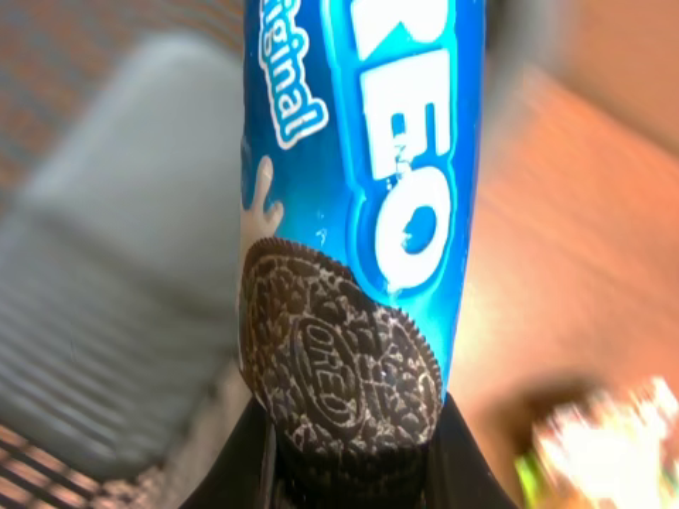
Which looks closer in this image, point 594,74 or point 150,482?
point 150,482

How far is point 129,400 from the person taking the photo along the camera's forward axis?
0.385m

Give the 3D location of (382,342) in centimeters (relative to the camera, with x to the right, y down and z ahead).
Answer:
(0.7, 1.4, 7.1)

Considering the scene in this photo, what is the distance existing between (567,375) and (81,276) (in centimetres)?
47.6

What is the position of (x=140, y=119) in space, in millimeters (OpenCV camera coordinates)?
(-178, -121, 413)

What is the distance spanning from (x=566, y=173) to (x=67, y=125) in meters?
0.491

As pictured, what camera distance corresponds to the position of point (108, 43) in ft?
1.273

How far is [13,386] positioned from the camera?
0.372 m

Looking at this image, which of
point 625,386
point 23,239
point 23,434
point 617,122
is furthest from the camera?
point 617,122

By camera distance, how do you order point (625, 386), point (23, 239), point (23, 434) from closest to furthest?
point (23, 434) < point (23, 239) < point (625, 386)

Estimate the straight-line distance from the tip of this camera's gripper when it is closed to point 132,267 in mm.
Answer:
352

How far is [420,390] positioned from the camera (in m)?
0.072

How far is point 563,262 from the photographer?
0.486 m

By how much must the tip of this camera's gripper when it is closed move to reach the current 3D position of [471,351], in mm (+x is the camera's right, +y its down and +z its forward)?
(133, 64, 365)

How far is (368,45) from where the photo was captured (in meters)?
0.068

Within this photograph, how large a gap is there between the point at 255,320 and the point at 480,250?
0.427 meters

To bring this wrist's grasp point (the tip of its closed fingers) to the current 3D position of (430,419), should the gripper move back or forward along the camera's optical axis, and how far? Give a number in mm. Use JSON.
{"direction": "back", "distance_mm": 24}

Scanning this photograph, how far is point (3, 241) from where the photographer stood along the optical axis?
0.380 m

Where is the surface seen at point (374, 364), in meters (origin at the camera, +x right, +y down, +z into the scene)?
(0.005, 0.017, 0.071)

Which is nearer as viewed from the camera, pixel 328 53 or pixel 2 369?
pixel 328 53

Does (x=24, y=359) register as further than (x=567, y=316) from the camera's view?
No

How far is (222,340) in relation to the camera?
0.399 meters

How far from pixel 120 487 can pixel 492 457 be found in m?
0.337

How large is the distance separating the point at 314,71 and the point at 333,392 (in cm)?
4.9

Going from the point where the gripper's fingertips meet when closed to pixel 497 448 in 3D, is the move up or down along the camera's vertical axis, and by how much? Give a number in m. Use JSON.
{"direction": "down", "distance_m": 0.159}

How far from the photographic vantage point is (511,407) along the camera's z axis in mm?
459
